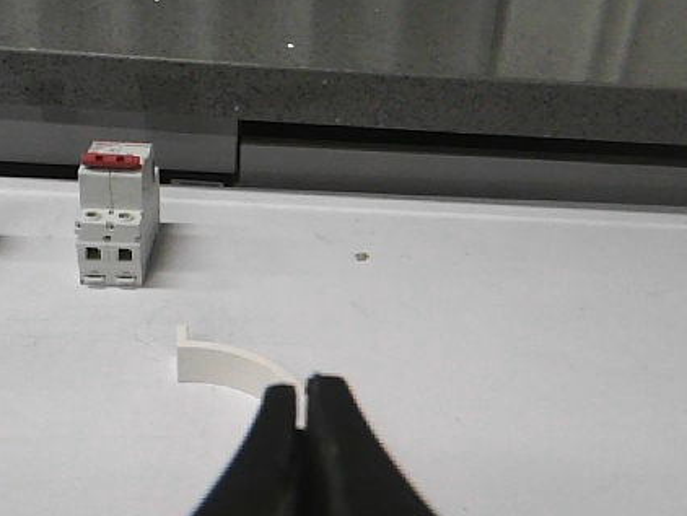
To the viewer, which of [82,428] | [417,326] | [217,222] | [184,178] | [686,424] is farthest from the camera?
[184,178]

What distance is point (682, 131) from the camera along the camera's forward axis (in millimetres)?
575

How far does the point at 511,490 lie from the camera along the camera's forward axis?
14.09 inches

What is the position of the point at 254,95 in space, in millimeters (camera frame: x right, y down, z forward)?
(-61, -111, 541)

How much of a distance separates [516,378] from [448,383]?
0.04m

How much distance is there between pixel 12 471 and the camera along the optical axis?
338mm

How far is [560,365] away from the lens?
43.9 centimetres

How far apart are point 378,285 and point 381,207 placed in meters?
0.10

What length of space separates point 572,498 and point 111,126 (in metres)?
0.38

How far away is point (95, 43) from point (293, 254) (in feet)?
0.67

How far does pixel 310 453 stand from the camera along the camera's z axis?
0.09 meters

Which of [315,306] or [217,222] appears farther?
[217,222]

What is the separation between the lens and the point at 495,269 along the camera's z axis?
51.9cm

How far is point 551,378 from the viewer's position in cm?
42.9

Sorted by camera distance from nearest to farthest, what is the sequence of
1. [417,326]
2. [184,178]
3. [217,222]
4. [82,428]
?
[82,428]
[417,326]
[217,222]
[184,178]

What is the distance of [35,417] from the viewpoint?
0.37 metres

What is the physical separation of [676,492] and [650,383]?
77mm

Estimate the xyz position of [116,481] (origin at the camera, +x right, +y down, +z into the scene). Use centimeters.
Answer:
(-9.6, 9.4, 33.9)

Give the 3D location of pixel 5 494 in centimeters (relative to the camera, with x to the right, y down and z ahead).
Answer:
(-13.8, 9.6, 32.7)

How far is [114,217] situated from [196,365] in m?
0.11

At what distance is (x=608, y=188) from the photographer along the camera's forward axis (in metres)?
0.61

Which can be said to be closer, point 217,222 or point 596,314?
point 596,314

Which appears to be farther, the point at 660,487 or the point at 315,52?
the point at 315,52
